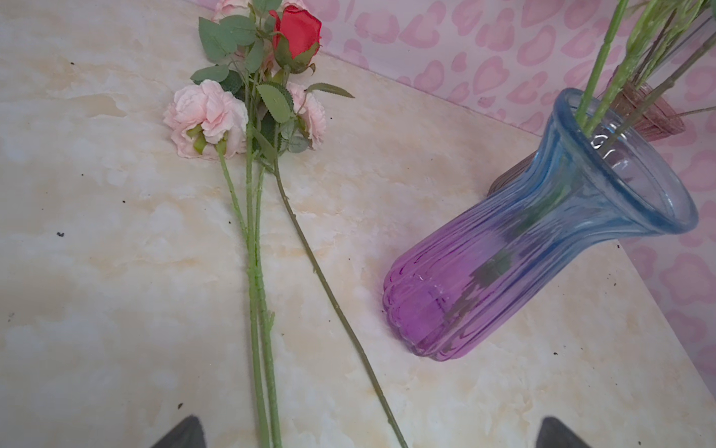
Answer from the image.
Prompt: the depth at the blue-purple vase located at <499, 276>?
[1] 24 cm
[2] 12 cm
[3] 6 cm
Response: [1]

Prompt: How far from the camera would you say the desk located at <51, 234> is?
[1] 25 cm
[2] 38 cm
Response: [1]

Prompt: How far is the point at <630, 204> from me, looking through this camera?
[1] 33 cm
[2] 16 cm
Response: [2]

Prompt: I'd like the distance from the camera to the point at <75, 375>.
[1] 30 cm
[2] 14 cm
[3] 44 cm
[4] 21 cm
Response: [4]

